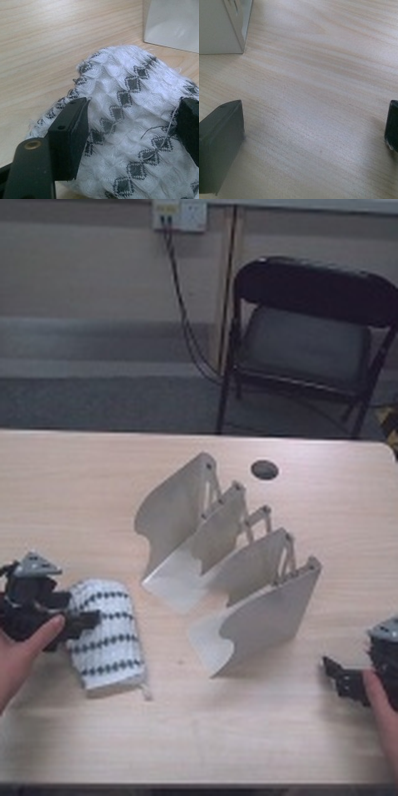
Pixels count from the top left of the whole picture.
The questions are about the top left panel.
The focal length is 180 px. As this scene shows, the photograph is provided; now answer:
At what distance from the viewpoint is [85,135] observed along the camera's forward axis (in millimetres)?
89

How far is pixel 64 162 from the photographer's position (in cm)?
6.9

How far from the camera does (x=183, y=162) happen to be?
0.083 metres

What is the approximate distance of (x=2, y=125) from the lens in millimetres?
128

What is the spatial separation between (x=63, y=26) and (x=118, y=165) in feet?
0.459

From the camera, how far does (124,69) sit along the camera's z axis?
0.325ft

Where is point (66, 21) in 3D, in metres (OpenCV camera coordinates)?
(-0.031, -0.076, 0.177)

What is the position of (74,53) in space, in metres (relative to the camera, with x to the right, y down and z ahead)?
(-0.021, -0.041, 0.161)

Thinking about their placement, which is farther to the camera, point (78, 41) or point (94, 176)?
point (78, 41)

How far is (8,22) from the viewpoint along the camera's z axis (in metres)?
0.169

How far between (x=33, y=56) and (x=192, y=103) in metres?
0.129

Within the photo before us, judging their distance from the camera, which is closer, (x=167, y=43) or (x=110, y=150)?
(x=110, y=150)

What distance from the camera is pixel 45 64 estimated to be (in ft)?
0.502

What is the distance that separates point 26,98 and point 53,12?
94 millimetres

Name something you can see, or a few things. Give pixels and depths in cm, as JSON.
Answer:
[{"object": "cloth", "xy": [138, 124], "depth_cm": 9.0}]

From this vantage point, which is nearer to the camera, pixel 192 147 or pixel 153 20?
pixel 192 147

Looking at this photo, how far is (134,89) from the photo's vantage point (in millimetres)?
93

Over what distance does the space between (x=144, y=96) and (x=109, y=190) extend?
0.158ft
